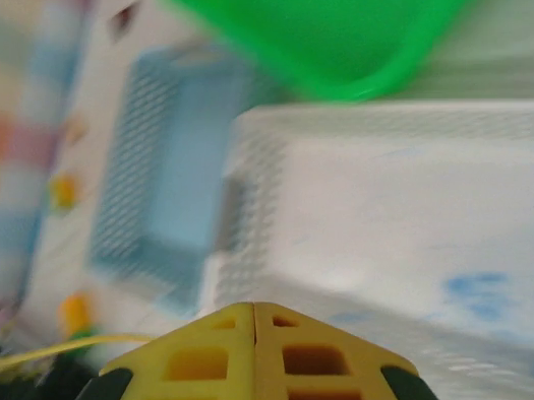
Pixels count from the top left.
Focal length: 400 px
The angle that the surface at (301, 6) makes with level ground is 1°.
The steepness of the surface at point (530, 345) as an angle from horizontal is 1°.
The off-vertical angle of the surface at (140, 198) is 6°.
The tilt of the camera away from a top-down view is 36°.
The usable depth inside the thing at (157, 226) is 8.2 centimetres.
